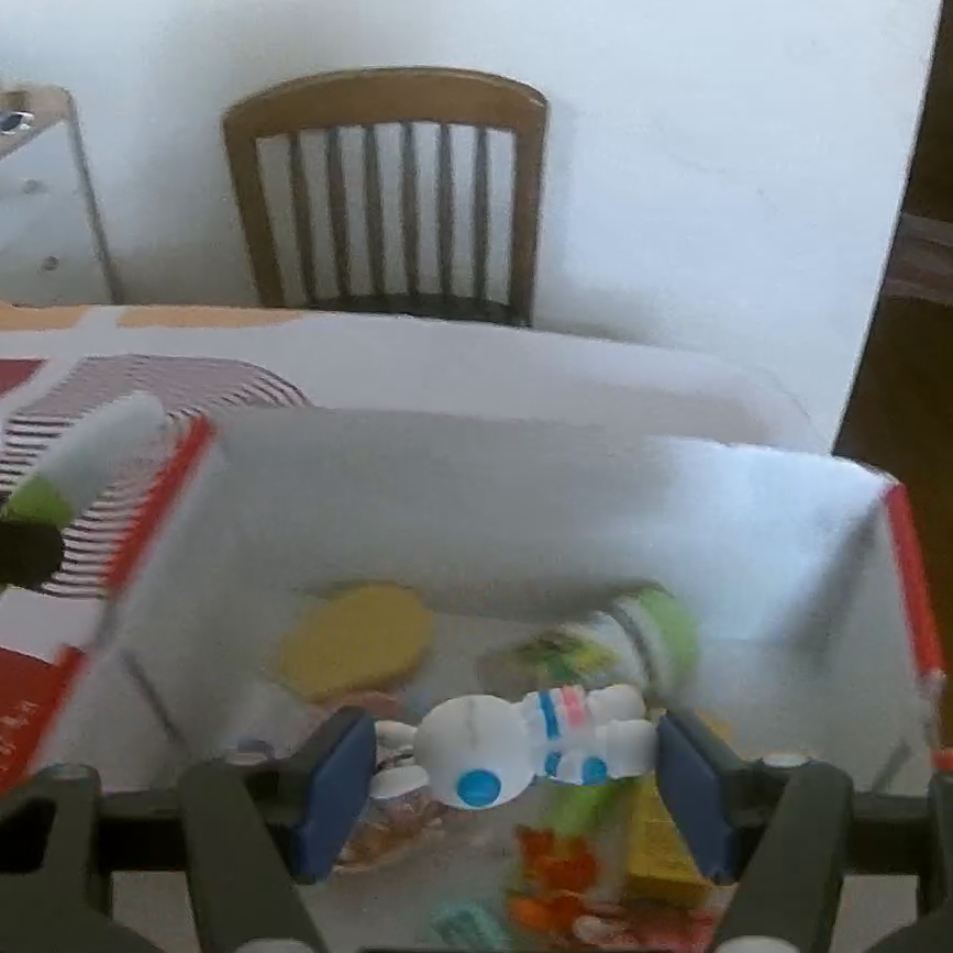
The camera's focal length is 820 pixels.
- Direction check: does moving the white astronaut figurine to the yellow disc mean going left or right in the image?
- left
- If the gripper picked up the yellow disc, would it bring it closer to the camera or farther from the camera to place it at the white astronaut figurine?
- closer
